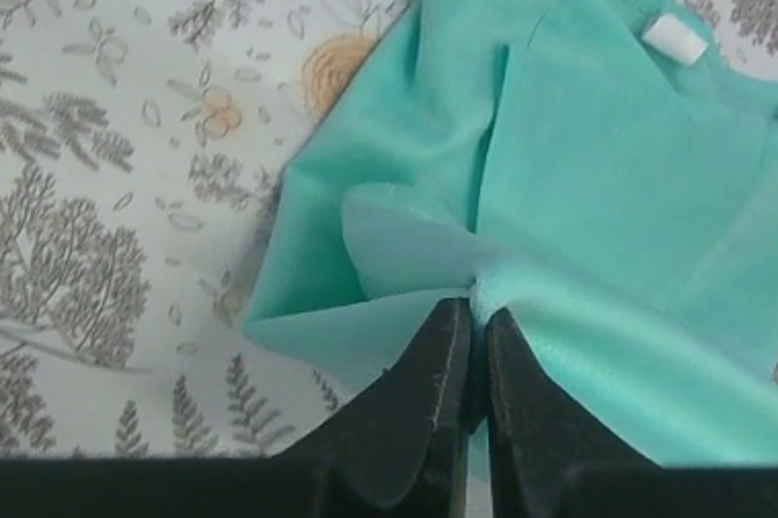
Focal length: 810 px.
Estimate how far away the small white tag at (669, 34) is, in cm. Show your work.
Actual span ≈ 2.8 cm
Opposite edges: (652, 23), (701, 56)
Span in the image = √((701 - 652)² + (56 - 23)²) = 59 px
Depth = focal length · actual span / span in the image = 810 · 2.8 / 59 = 38.4 cm
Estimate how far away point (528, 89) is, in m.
0.33
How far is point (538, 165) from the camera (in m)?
0.33
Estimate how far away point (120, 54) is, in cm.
27.2
